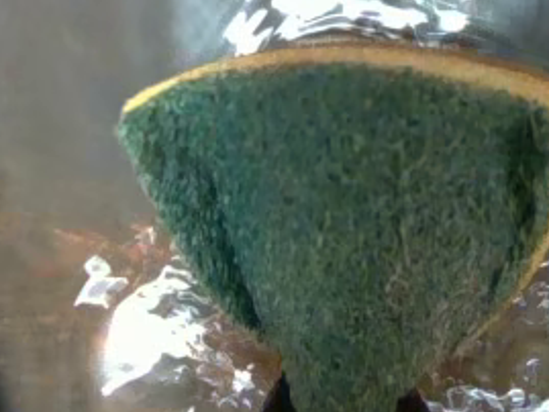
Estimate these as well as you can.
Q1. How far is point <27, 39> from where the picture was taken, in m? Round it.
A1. 0.14

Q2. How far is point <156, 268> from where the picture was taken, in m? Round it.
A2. 0.14

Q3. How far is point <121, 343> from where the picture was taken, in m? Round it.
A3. 0.15

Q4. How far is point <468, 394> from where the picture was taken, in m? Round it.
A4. 0.13

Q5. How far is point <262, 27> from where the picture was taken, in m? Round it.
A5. 0.12

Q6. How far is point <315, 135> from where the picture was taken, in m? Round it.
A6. 0.08

